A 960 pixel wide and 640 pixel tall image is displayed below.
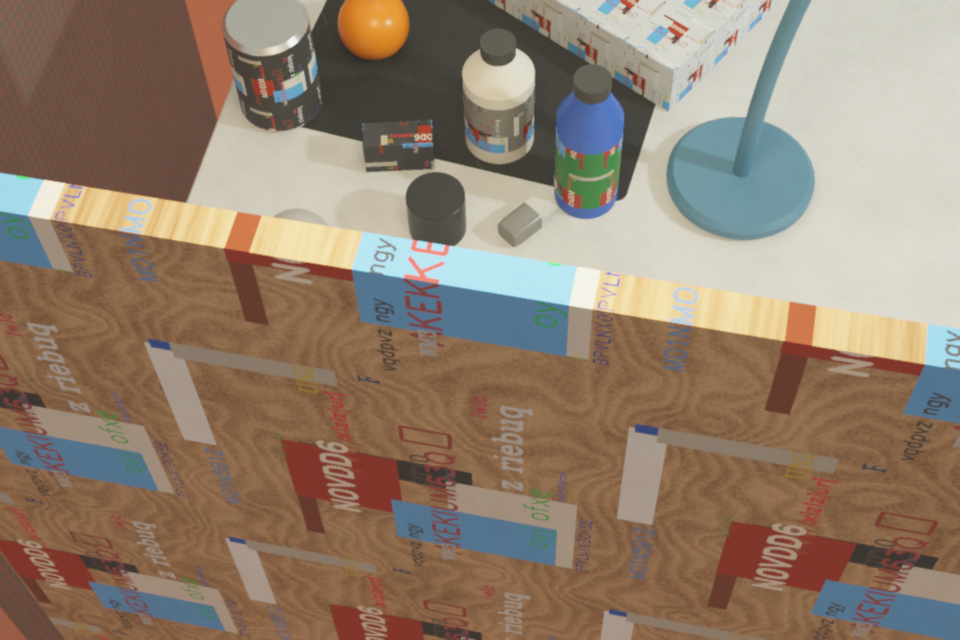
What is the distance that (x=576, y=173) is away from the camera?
4.092 ft

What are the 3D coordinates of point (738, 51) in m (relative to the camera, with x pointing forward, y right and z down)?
(1.395, 0.239, -0.248)

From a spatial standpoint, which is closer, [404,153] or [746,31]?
[404,153]

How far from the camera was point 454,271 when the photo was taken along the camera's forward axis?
0.653 metres

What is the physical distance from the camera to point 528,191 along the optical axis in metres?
1.317

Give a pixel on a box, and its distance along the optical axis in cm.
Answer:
[398, 146], 130.1 cm

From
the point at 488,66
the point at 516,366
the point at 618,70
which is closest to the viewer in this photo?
the point at 516,366

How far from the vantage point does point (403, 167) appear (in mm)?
1326

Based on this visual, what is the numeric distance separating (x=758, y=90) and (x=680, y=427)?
0.564 meters

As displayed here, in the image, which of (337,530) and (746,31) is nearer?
(337,530)

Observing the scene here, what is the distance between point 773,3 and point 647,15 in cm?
14.6

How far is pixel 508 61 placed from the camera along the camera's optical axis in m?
1.245

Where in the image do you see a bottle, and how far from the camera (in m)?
(588, 145), 1.212 m

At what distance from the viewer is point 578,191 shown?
1.267 m

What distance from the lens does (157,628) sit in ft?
3.794

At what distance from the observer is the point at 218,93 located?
245.7 centimetres

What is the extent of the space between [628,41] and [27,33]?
659mm

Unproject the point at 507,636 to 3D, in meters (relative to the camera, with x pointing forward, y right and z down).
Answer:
(1.008, 0.018, 0.211)

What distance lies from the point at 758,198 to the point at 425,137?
290 mm
